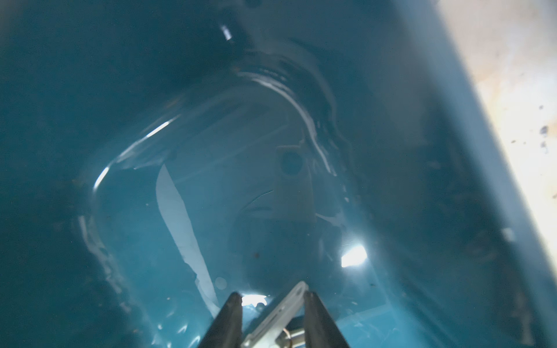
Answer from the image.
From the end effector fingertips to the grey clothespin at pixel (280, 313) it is 2 centimetres.
